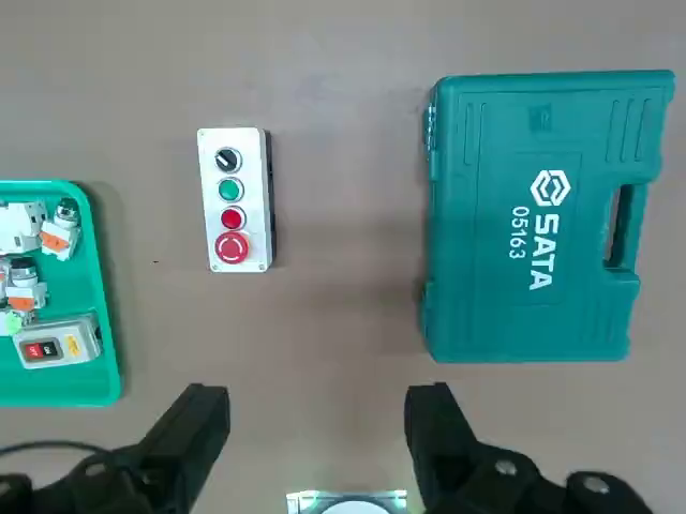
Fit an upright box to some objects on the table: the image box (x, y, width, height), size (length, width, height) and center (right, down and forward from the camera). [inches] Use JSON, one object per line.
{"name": "green plastic tool case", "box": [421, 71, 253, 291], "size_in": [13.2, 10.2, 2.8], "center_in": [9.1, -1.6, 20.1]}

